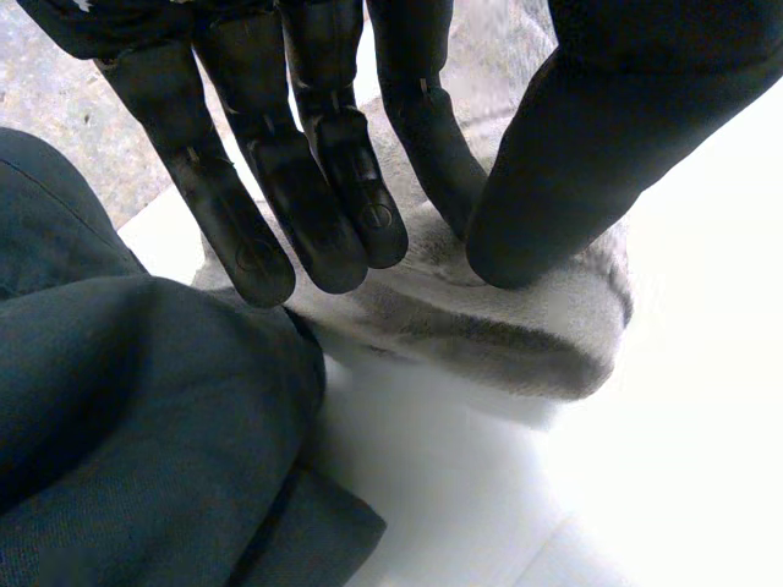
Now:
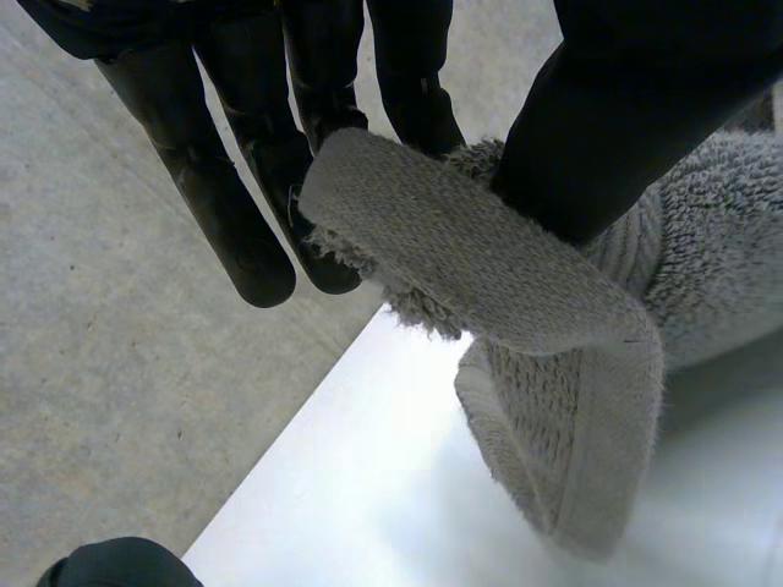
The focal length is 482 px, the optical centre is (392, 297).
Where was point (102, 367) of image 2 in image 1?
out of view
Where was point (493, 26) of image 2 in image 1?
out of view
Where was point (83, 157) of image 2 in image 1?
out of view
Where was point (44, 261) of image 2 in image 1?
out of view
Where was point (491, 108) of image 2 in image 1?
out of view
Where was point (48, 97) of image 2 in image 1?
out of view
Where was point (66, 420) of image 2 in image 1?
out of view
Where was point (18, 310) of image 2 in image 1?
out of view
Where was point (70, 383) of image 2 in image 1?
out of view
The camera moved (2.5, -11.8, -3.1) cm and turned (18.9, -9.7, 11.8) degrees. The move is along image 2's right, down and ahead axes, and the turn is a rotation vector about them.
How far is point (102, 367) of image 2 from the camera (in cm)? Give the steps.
In image 1: out of view, so can't triangulate
Depth by eye ≈ 54.6 cm
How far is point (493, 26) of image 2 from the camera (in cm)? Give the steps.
In image 1: out of view, so can't triangulate
Depth by eye ≈ 84.3 cm
